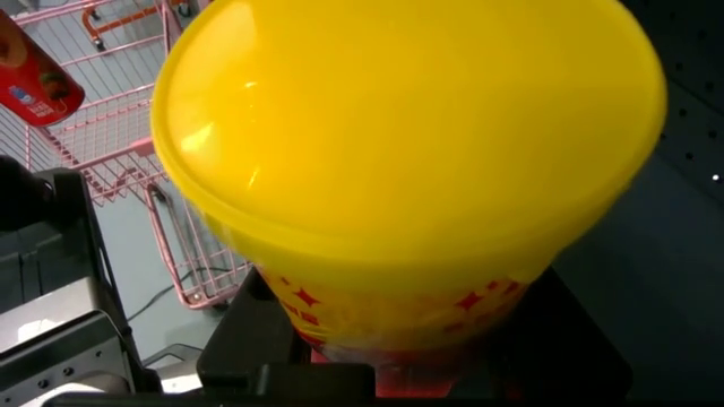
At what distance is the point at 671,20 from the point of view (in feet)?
0.799

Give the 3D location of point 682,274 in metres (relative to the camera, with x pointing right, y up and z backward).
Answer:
(0.213, -0.046, -0.246)

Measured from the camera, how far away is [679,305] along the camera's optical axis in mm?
240

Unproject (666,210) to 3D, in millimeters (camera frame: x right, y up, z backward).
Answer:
(218, -5, -264)

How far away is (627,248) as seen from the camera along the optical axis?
259 mm

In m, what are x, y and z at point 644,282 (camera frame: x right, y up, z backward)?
(0.192, -0.053, -0.251)

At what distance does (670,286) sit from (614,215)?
57 mm

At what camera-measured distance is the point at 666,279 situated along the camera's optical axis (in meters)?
0.247

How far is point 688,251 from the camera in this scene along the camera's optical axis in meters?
0.251

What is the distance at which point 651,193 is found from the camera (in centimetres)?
27.2

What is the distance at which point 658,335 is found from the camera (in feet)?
0.788

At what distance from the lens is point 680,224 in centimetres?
25.9

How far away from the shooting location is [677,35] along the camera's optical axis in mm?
244
